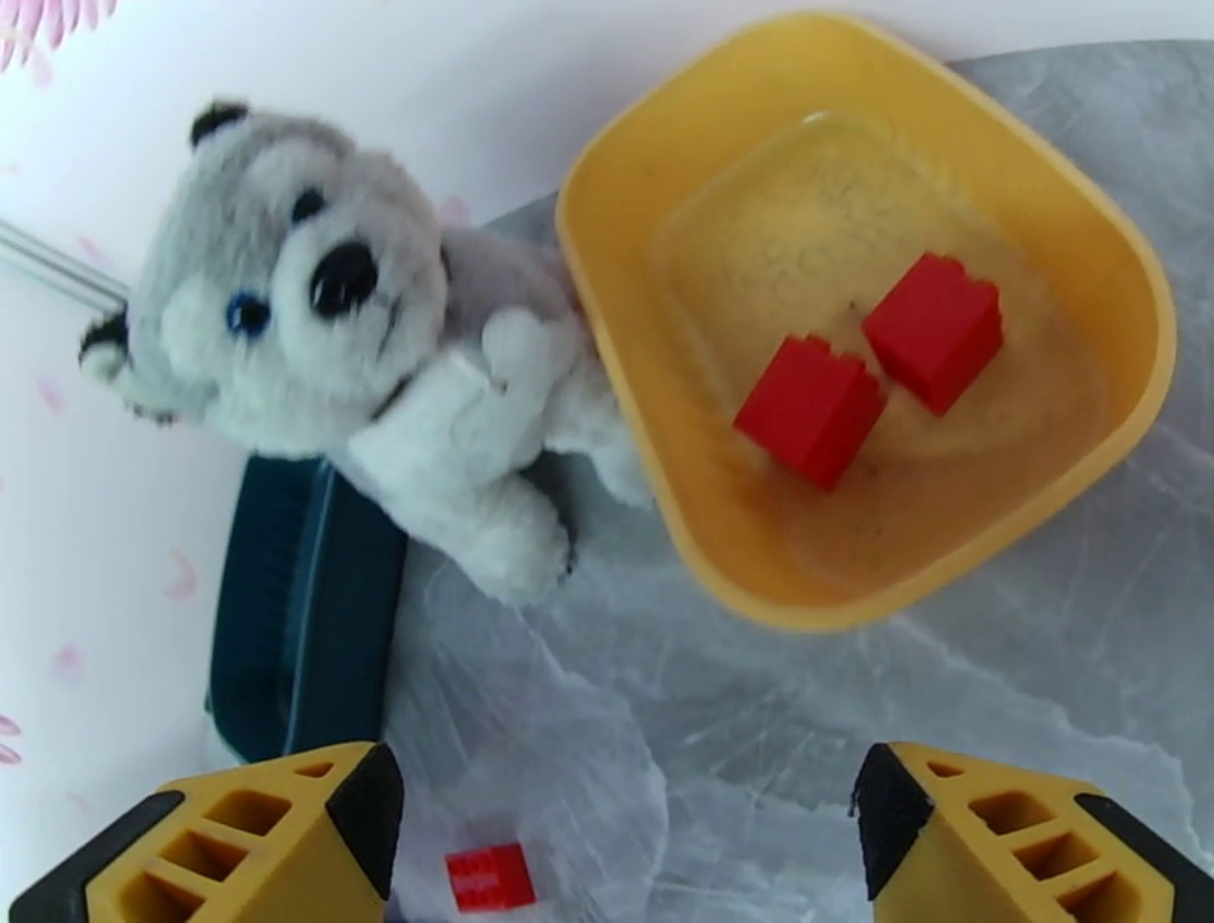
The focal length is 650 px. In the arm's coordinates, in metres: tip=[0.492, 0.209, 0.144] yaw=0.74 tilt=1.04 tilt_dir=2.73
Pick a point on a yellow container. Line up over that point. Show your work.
Yellow container: pixel (751, 207)
Spot straight below the gripper: (855, 745)
Gap right in the image ~ -0.009 m
Gap up in the image ~ 0.235 m
Image right, in the arm's axes = (cos(yaw), sin(yaw)) = (cos(0.74), sin(0.74)) = (0.738, 0.674)
Image up, in the arm's axes = (-sin(yaw), cos(yaw)) = (-0.674, 0.738)
Move = gap right * image right + gap up * image up = -0.009 * (0.738, 0.674) + 0.235 * (-0.674, 0.738) = (-0.165, 0.167) m
Target = tip + move = (0.492, 0.209) + (-0.165, 0.167) = (0.327, 0.376) m
Length of the move = sqrt((-0.165)**2 + 0.167**2) = 0.235 m
Lined up before the move (within 0.02 m)? 0.235 >= 0.02, so no
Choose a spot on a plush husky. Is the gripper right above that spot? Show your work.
Plush husky: pixel (305, 315)
Spot straight below the gripper: (855, 745)
Gap right in the image ~ -0.075 m
Gap up in the image ~ 0.103 m
Image right, in the arm's axes = (cos(yaw), sin(yaw)) = (cos(0.74), sin(0.74)) = (0.738, 0.674)
Image up, in the arm's axes = (-sin(yaw), cos(yaw)) = (-0.674, 0.738)
Move = gap right * image right + gap up * image up = -0.075 * (0.738, 0.674) + 0.103 * (-0.674, 0.738) = (-0.125, 0.025) m
Target = tip + move = (0.492, 0.209) + (-0.125, 0.025) = (0.367, 0.234) m
Length of the move = sqrt((-0.125)**2 + 0.025**2) = 0.127 m
Lined up (within 0.02 m)? 0.127 >= 0.02, so no
